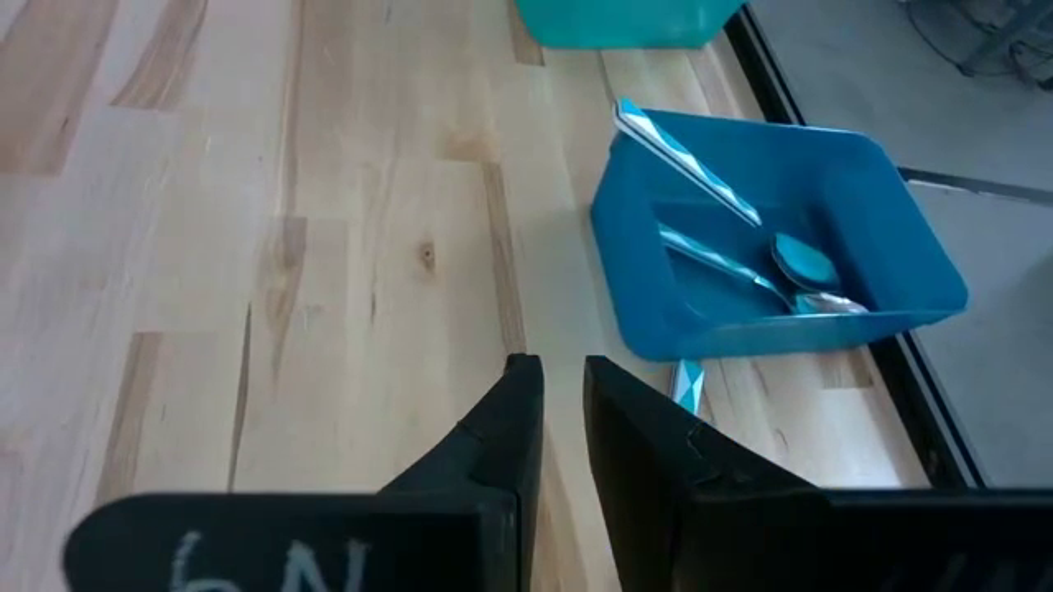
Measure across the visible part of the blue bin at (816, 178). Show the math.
Actual size ≈ 19.3 cm
Opposite edges: (596, 239), (924, 220)
Size in the image = √((924 - 596)² + (239 - 220)²) = 329 px
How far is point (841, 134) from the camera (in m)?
0.332
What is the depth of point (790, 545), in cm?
3.9
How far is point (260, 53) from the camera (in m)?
0.322
